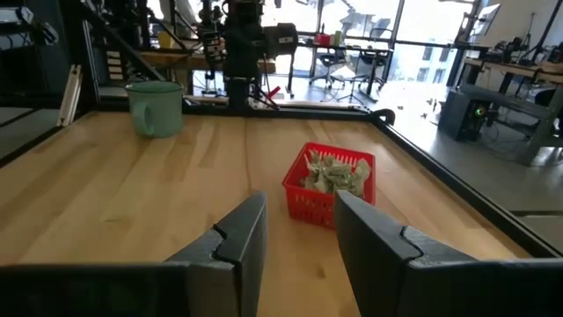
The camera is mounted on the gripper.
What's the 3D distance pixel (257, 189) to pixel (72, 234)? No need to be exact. My estimate is 0.23 m.
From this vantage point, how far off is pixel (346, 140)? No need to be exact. It's roughly 0.66 m from the lens.
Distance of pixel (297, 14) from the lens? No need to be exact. Pixel (297, 14) sits about 3.96 m away.
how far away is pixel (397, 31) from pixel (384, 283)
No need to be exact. Straight line: 4.65 m.
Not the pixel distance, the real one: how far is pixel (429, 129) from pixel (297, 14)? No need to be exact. approx 2.32 m
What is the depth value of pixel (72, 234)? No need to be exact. About 0.32 m.
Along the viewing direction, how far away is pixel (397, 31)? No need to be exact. It's 4.03 m away.
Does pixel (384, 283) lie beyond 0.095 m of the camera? No
